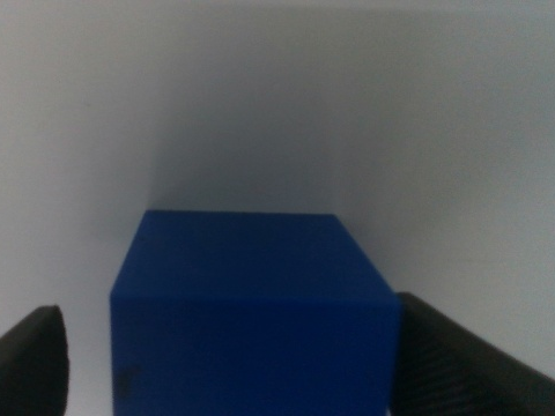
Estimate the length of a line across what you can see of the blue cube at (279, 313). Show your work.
Physical size ≈ 5.7 cm
Edges: (111, 313), (399, 313)
Size in pixels = 399 − 111 = 288 px
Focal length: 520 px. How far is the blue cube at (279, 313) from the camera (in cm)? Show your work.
Depth = focal length × physical size / size in pixels = 520 × 5.7 / 288 = 10.3 cm
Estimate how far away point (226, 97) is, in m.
0.145
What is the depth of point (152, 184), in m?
0.150
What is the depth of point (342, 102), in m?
0.146
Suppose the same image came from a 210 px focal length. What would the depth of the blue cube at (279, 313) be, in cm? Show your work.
Depth = focal length × physical size / size in pixels = 210 × 5.7 / 288 = 4.2 cm
